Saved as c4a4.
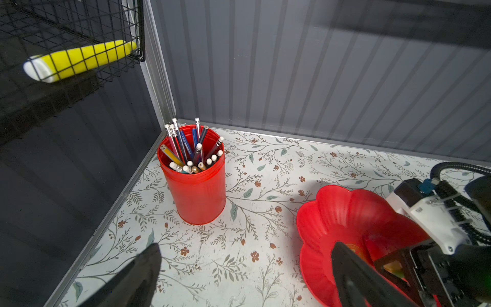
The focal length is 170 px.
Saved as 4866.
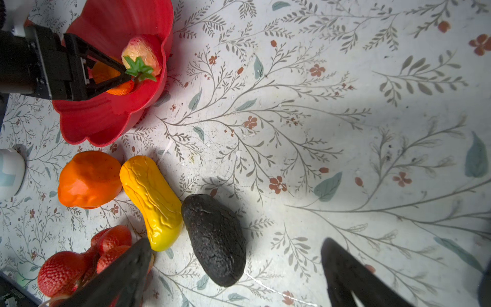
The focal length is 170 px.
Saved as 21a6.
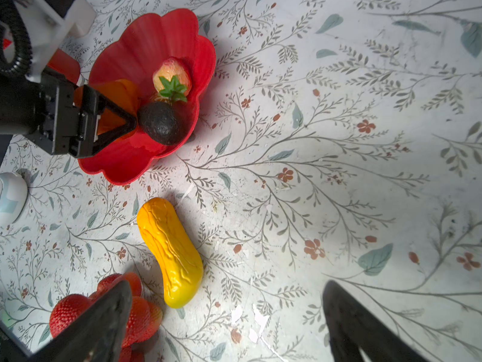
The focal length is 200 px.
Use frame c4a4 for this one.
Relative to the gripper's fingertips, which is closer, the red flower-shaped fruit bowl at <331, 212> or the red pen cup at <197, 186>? red pen cup
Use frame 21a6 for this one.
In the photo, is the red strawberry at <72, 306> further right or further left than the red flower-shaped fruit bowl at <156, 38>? left
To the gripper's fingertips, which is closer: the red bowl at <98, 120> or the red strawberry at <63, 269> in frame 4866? red strawberry
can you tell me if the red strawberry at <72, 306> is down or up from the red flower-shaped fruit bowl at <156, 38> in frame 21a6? down
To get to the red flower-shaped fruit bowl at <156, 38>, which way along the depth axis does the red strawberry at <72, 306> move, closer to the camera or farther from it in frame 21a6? farther
